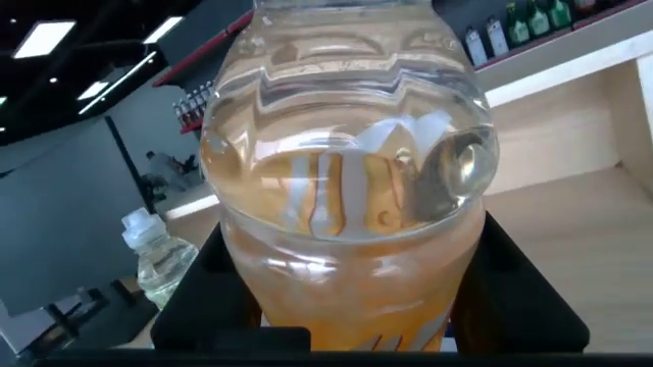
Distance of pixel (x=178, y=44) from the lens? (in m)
Approx. 2.073 m.
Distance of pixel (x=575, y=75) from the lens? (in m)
Approx. 0.313 m.
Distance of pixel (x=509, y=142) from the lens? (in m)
Approx. 0.457 m.
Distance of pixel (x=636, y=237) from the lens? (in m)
Approx. 0.317 m.
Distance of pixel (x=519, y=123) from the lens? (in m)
Approx. 0.440 m.
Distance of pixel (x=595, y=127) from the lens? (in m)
Approx. 0.407 m.
